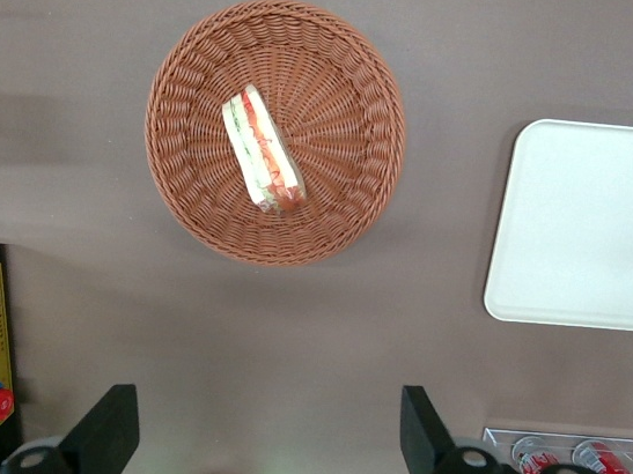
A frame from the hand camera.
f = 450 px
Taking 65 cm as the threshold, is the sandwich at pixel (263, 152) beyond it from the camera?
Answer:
Nope
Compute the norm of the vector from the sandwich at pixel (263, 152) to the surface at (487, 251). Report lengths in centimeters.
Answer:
33.0 cm
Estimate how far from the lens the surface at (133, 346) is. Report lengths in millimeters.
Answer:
632 mm
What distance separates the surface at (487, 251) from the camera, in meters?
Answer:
0.600 m
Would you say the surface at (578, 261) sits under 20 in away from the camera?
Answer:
Nope
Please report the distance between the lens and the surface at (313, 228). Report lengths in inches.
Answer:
22.4 in
